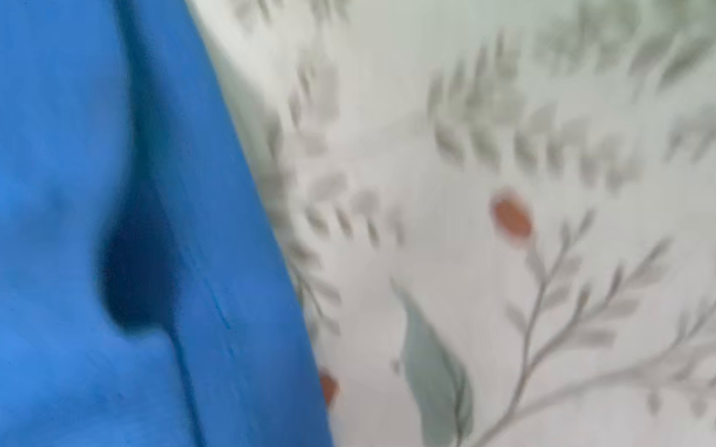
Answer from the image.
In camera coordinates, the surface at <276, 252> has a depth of 11.4 centimeters.
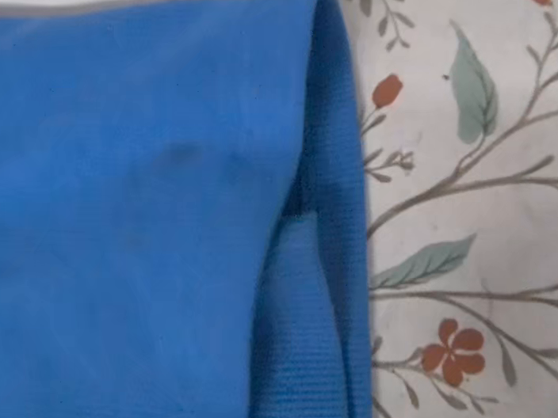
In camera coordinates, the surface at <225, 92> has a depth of 13.5 centimeters.
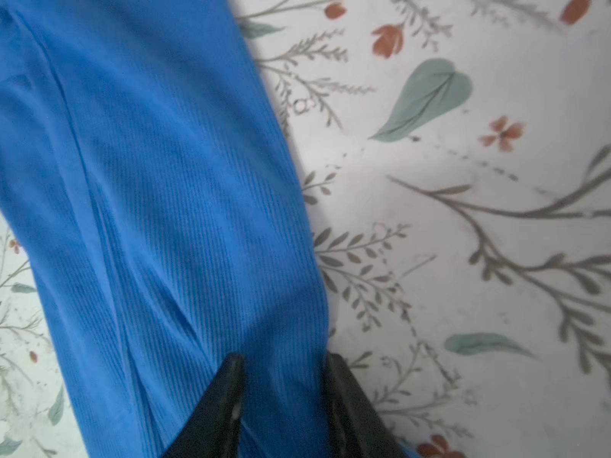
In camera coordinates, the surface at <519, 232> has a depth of 8.6 centimeters.
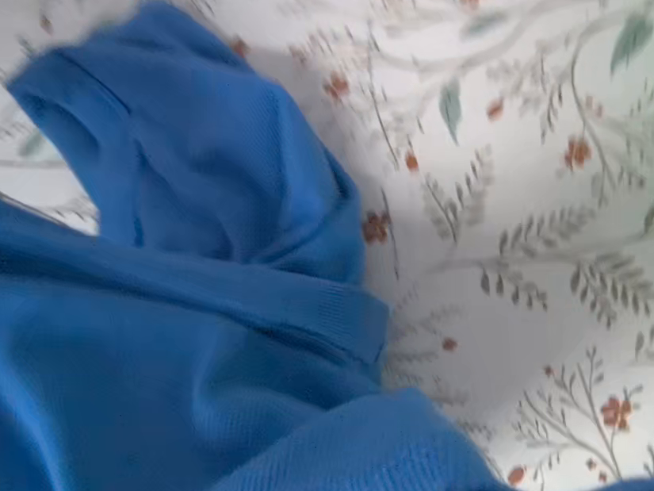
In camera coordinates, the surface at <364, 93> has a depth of 29.6 centimeters.
